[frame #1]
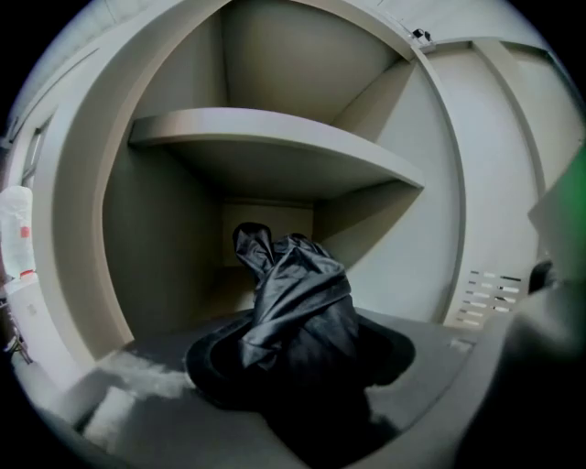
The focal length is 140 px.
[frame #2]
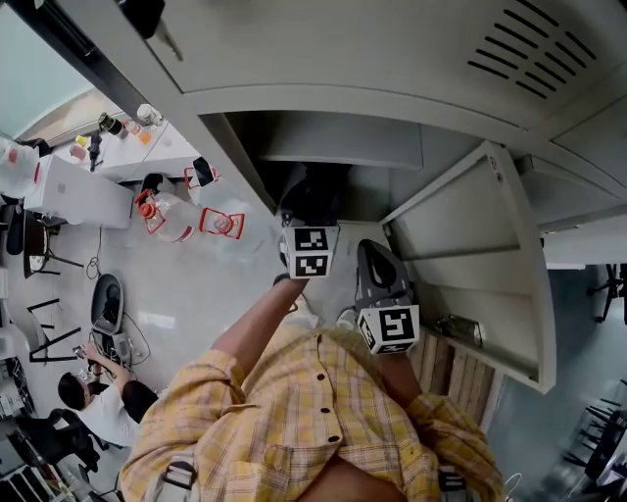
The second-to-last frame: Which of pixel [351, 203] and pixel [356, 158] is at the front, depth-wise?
Pixel [356, 158]
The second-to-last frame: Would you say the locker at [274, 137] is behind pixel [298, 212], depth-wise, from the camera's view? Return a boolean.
False
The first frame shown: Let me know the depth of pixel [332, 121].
32.5 centimeters
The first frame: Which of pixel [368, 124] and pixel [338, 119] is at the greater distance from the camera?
Pixel [338, 119]
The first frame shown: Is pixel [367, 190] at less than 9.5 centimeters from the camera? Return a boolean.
False
